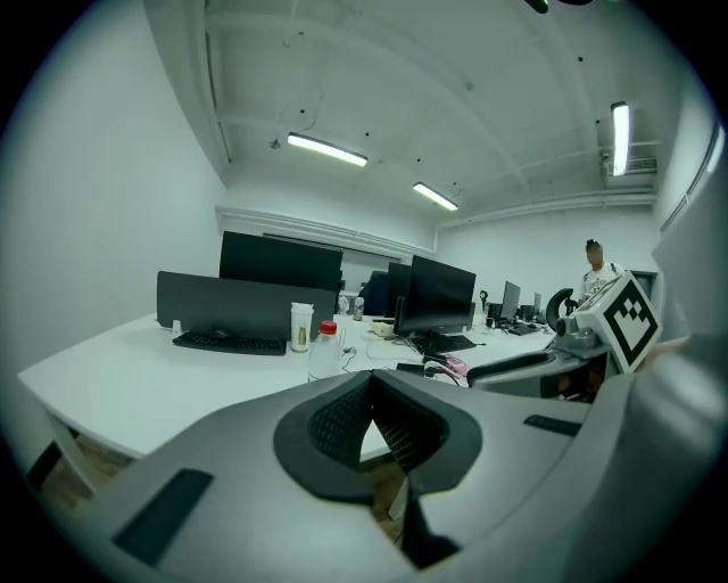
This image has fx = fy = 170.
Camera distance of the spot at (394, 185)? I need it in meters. 3.37 m
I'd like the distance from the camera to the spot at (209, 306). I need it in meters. 0.55 m
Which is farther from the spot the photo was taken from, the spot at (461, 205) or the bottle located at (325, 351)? the spot at (461, 205)
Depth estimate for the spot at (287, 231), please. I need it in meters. 2.99 m
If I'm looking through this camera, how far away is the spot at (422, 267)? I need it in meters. 0.80 m
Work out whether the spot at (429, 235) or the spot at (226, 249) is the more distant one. the spot at (429, 235)
